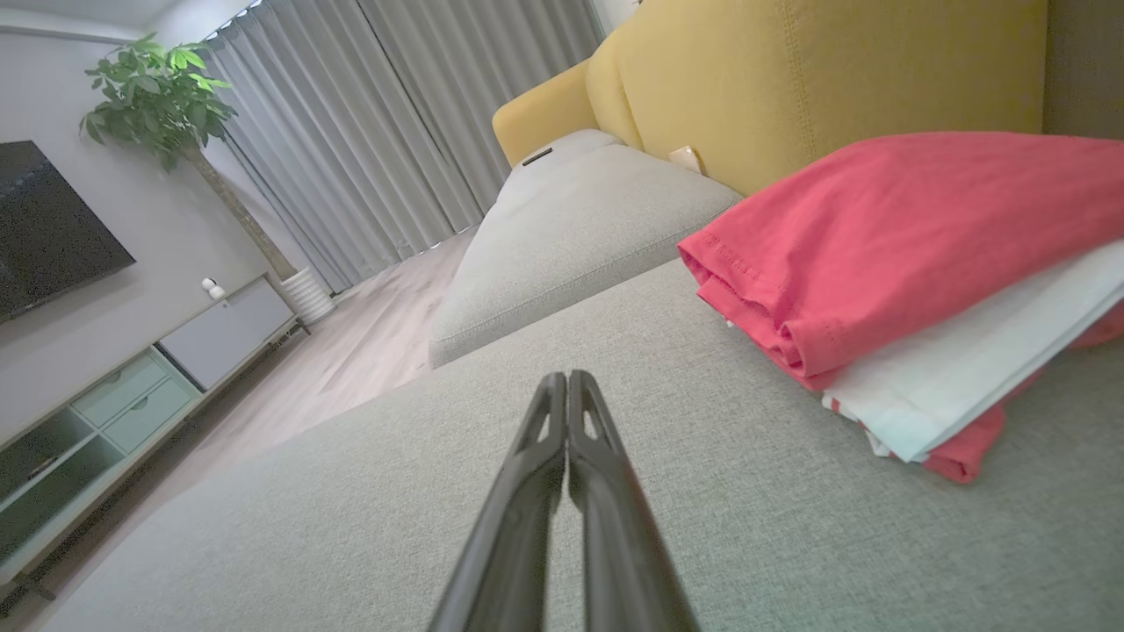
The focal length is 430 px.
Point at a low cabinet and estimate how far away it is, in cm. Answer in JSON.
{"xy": [133, 387], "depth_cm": 181.5}
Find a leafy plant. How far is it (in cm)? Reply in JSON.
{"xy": [159, 97], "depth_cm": 244.8}
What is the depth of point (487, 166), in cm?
352.1
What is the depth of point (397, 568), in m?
0.235
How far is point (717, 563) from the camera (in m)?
0.168
